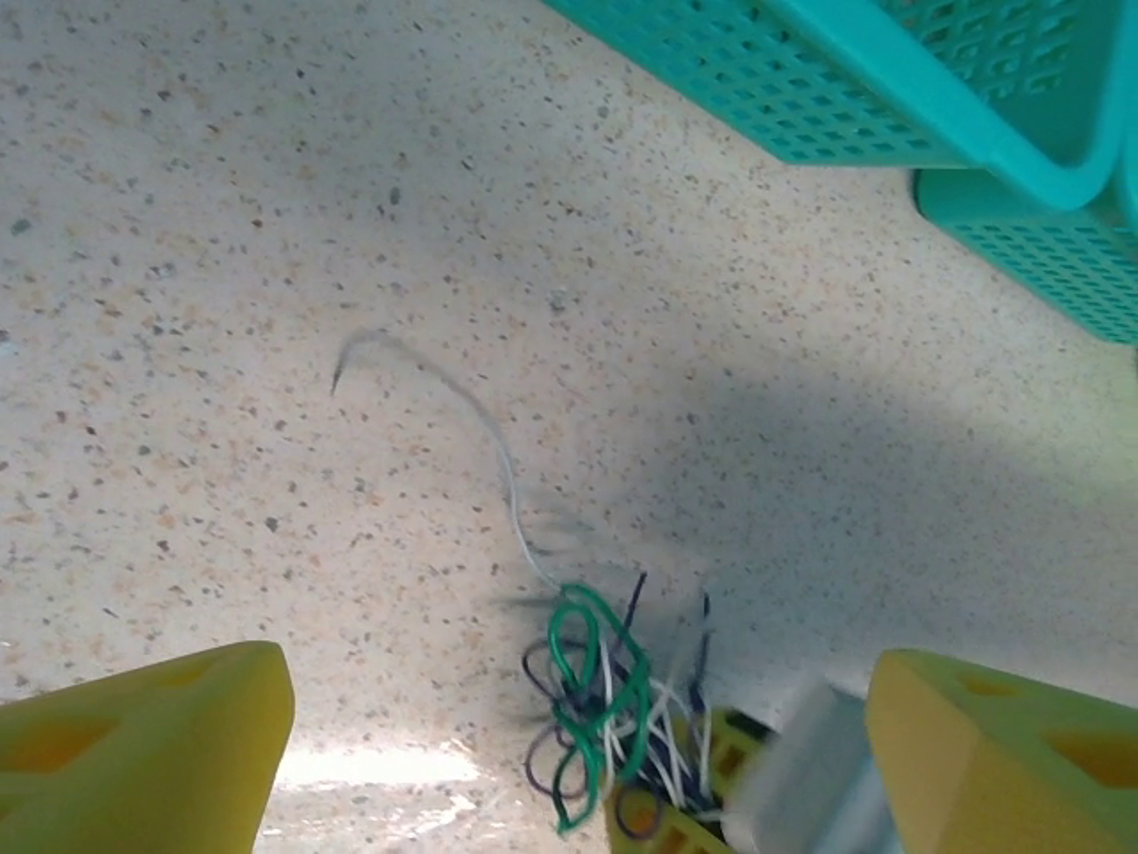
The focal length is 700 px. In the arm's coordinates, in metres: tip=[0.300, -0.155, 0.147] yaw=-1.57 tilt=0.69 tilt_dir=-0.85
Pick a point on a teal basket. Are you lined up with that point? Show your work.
Teal basket: pixel (1014, 88)
Going straight down, the gripper lands at: (344, 525)
Gap right in the image: about 0.205 m
Gap up in the image: about 0.145 m
Image right, in the arm's axes = (cos(yaw), sin(yaw)) = (cos(-1.57), sin(-1.57)) = (0.001, -1.000)
Image up, in the arm's axes = (-sin(yaw), cos(yaw)) = (1.000, 0.001)
Move = gap right * image right + gap up * image up = 0.205 * (0.001, -1.000) + 0.145 * (1.000, 0.001) = (0.145, -0.205) m
Goal = tip + move = (0.300, -0.155) + (0.145, -0.205) = (0.445, -0.360) m
Length of the move = sqrt(0.145^2 + (-0.205)^2) = 0.251 m
Lined up (within 0.02 m)? 0.251 >= 0.02, so no
